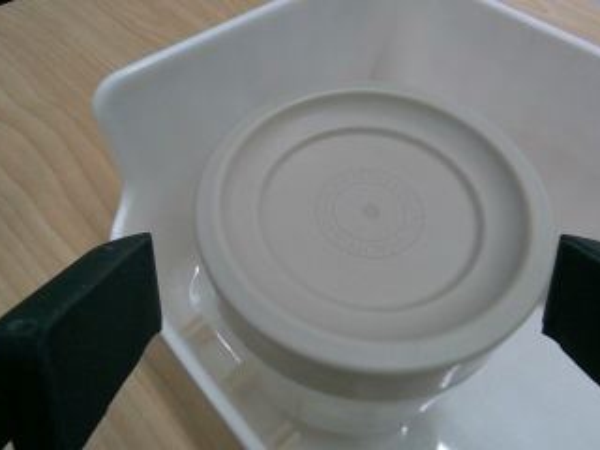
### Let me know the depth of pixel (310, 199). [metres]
0.098 metres or so.

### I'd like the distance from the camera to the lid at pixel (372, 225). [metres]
Somewhere near 0.094 metres.

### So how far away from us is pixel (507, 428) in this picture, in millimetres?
That's 142 millimetres.

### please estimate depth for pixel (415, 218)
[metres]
That's 0.094 metres.

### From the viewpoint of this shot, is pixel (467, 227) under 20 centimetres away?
Yes.

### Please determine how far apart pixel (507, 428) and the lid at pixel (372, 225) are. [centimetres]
Close to 10.5 centimetres.

